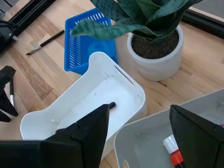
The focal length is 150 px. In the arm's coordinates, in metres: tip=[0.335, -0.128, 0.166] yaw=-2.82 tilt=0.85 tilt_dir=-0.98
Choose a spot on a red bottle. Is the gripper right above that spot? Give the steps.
Red bottle: pixel (174, 155)
Going straight down, the gripper lands at: (161, 137)
Offset right in the image ~ 0.019 m
Offset up in the image ~ -0.028 m
Image right, in the arm's axes = (cos(yaw), sin(yaw)) = (cos(-2.82), sin(-2.82)) = (-0.949, -0.316)
Image up, in the arm's axes = (-sin(yaw), cos(yaw)) = (0.316, -0.949)
Move = offset right * image right + offset up * image up = 0.019 * (-0.949, -0.316) + (-0.028) * (0.316, -0.949) = (-0.027, 0.021) m
Target = tip + move = (0.335, -0.128) + (-0.027, 0.021) = (0.308, -0.107) m
Length of the move = sqrt((-0.027)**2 + 0.021**2) = 0.034 m
Lined up (within 0.02 m)? 0.034 >= 0.02, so no
